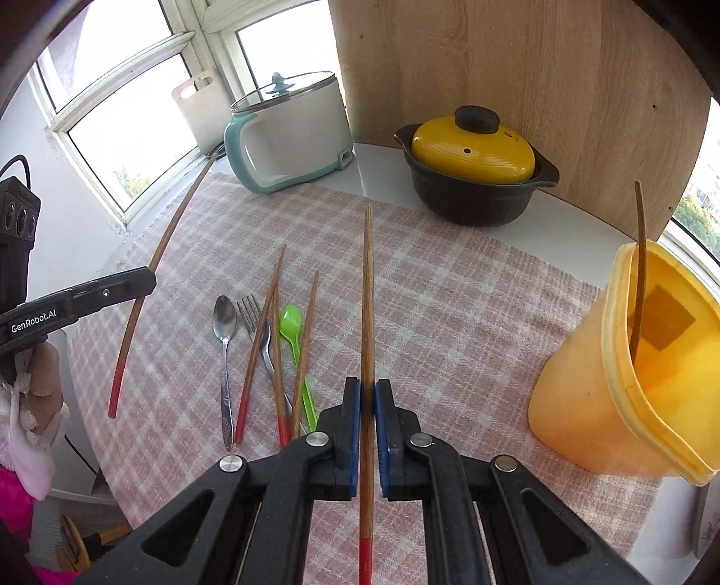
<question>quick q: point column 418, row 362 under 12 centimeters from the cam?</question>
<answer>no</answer>
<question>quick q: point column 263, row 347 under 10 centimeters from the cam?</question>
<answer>no</answer>
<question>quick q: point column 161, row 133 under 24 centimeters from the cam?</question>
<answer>no</answer>
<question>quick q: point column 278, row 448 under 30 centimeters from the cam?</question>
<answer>yes</answer>
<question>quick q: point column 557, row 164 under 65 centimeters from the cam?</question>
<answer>yes</answer>
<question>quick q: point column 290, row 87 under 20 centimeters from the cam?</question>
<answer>no</answer>
